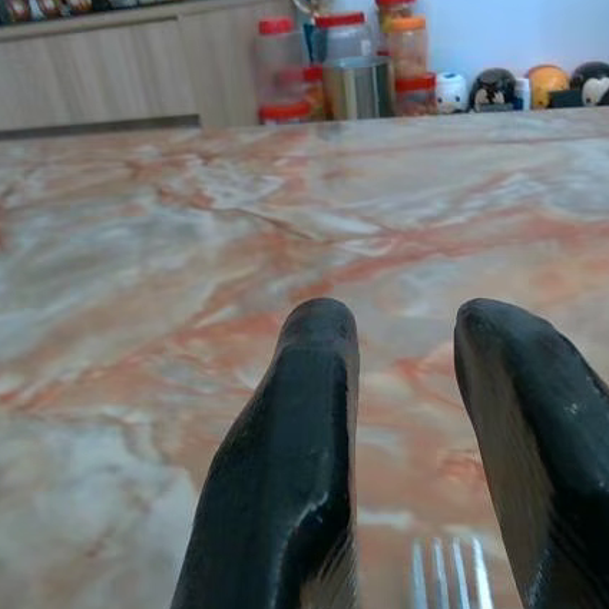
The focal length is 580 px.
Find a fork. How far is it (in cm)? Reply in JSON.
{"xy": [452, 606], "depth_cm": 16.9}
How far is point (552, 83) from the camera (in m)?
1.23
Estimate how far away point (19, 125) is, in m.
1.02
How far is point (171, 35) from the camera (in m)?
0.87
